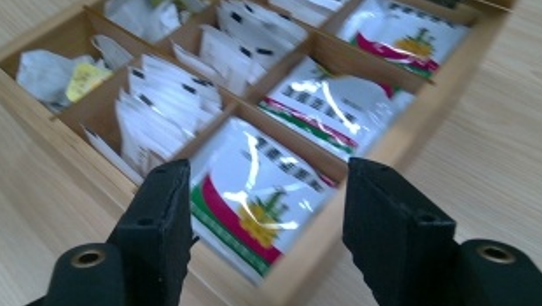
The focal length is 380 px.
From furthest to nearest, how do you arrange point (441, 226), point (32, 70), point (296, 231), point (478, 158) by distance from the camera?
point (478, 158) → point (32, 70) → point (296, 231) → point (441, 226)

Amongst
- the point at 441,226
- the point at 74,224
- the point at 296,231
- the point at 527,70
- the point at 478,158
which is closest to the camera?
the point at 441,226

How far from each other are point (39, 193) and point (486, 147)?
0.307m

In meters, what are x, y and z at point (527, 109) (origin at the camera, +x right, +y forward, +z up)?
(0.182, 0.288, 0.031)

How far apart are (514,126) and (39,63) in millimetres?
316

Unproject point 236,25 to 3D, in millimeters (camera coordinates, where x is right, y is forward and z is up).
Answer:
(-21, 231, 77)

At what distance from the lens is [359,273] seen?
0.218 metres

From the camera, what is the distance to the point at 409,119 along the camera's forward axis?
0.615ft

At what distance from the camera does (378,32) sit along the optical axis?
9.39 inches

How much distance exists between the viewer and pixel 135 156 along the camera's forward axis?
20.1cm

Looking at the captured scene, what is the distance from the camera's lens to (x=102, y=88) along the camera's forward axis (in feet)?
0.672

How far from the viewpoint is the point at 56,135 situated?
0.184 metres

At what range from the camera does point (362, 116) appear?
0.647ft

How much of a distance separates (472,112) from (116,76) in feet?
0.805

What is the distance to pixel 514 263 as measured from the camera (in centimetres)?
6.6

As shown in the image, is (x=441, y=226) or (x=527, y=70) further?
(x=527, y=70)

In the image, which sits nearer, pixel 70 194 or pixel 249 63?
pixel 249 63

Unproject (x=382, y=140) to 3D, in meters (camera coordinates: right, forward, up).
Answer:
(0.051, 0.180, 0.006)

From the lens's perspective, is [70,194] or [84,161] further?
[70,194]

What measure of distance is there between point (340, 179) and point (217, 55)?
11.1 centimetres

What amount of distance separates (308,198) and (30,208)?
0.633 feet

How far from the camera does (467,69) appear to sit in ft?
0.684
